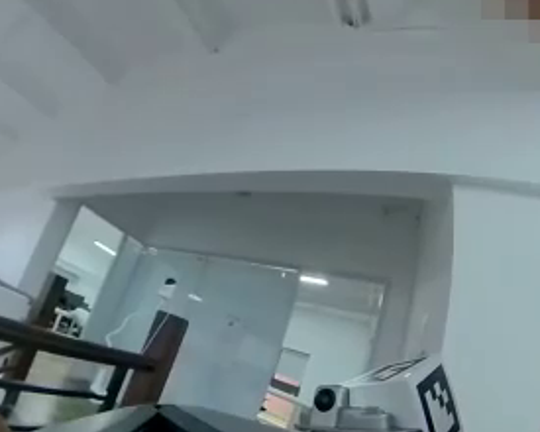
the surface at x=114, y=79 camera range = 3.1m.
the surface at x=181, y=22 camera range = 2.5m.
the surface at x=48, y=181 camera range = 2.7m.
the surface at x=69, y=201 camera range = 3.2m.
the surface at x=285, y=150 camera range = 1.7m.
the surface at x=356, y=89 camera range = 1.8m.
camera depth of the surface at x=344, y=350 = 5.3m.
